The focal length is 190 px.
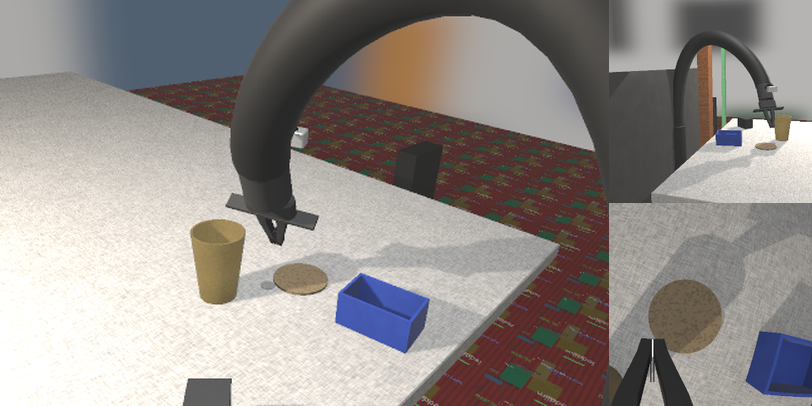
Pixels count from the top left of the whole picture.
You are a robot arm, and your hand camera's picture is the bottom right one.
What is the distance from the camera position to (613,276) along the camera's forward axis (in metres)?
0.203

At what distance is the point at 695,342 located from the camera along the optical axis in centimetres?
21.7

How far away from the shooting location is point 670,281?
0.720 ft

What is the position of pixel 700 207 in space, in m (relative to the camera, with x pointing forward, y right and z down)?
(0.239, -0.007, -0.134)

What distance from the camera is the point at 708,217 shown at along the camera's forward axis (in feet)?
0.786

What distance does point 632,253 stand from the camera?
211 millimetres

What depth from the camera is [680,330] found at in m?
0.214

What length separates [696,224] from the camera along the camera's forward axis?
0.769 feet

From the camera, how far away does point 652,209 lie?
0.729 ft

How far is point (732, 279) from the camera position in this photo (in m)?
0.239
